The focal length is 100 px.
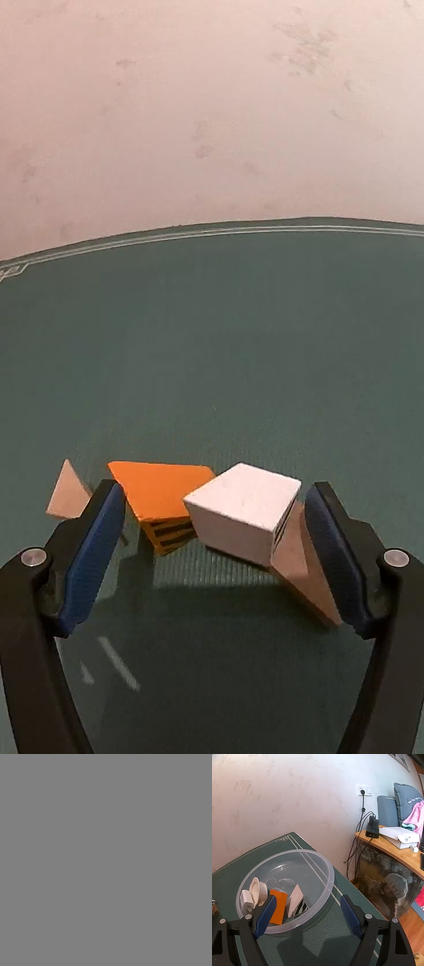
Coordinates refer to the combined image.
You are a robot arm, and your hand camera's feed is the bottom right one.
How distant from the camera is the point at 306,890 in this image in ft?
0.647

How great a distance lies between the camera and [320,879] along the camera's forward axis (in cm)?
21.7

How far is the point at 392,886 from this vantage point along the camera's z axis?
51.2cm

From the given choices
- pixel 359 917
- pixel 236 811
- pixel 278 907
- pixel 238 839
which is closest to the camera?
pixel 359 917

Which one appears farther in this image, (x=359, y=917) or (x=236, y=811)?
(x=236, y=811)

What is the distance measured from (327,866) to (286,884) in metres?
0.101

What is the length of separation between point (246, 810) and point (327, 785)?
1.636ft

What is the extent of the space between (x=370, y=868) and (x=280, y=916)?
2.287ft

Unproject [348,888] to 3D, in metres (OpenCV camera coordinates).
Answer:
(0.060, 0.053, 0.184)

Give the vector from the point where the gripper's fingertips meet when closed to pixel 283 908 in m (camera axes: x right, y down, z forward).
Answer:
(-0.045, 0.032, 0.018)

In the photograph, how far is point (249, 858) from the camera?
0.404 m

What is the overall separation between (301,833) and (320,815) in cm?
16.6

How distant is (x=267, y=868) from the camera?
26.1 centimetres

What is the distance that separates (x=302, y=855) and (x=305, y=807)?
0.394 metres

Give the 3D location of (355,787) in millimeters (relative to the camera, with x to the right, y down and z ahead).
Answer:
(285, -539, 570)

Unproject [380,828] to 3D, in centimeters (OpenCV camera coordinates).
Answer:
(41.3, -21.5, 55.5)

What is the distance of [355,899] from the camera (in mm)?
161

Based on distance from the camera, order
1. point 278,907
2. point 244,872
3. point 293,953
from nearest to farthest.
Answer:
point 293,953 < point 278,907 < point 244,872

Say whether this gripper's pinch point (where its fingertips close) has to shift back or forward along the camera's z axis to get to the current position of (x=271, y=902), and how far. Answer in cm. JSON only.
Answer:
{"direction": "back", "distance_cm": 3.9}

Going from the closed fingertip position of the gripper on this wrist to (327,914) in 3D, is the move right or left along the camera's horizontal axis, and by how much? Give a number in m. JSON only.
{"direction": "right", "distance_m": 0.027}

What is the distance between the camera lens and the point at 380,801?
0.650 meters

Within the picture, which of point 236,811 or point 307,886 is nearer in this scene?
point 307,886

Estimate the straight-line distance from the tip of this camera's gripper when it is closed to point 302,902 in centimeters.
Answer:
2.8

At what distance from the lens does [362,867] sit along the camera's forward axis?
0.749 meters

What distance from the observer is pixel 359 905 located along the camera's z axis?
14.9 cm

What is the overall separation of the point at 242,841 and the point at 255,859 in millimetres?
228

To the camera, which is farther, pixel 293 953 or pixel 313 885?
pixel 313 885
